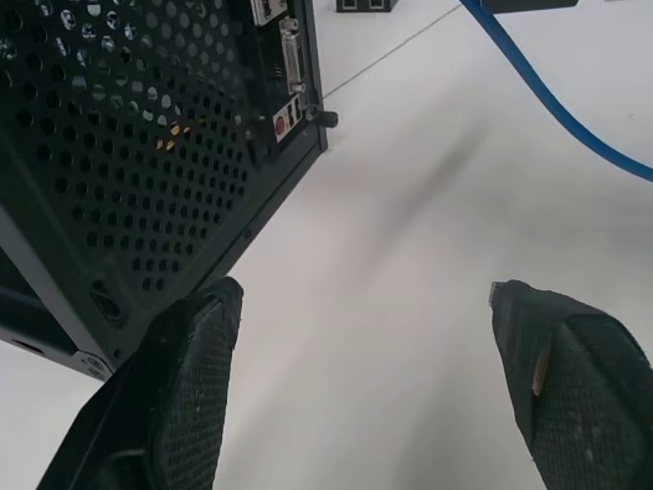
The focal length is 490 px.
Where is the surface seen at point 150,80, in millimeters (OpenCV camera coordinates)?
(-60, -57, 168)

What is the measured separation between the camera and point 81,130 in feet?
0.480

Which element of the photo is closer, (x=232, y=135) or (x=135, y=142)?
(x=135, y=142)

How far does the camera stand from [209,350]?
3.16 inches

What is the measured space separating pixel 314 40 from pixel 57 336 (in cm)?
19.4

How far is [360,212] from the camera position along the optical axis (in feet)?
0.852

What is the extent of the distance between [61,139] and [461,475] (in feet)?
0.515

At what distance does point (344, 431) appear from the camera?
0.546ft

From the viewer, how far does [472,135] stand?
300mm

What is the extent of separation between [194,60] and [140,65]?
0.090 feet

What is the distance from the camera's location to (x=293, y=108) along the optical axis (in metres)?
0.266

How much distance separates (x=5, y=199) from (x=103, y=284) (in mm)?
46

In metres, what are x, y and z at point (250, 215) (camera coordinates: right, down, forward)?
(-0.038, -0.015, 0.245)

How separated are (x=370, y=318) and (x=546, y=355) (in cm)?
13.0

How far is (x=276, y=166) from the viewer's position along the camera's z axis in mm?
261

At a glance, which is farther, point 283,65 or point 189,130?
point 283,65

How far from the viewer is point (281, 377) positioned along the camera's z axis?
0.187 metres

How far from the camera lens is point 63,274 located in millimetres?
151

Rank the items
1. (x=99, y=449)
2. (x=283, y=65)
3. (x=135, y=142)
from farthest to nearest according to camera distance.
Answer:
(x=283, y=65) → (x=135, y=142) → (x=99, y=449)

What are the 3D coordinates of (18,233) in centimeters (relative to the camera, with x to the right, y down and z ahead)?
(-8.6, -0.3, 13.6)

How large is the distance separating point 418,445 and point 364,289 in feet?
0.248

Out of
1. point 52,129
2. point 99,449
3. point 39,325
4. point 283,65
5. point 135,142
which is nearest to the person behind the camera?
point 99,449

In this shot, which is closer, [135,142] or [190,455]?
[190,455]
